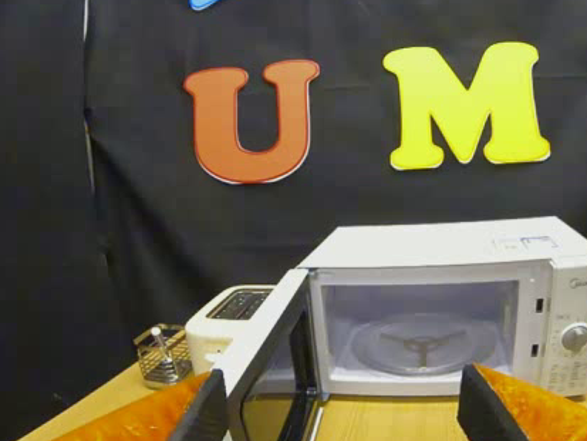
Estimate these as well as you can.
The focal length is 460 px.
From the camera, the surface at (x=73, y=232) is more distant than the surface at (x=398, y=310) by 259 mm.
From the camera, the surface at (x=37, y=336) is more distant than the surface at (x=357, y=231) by 150 mm.
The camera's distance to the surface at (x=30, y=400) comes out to 921 mm.
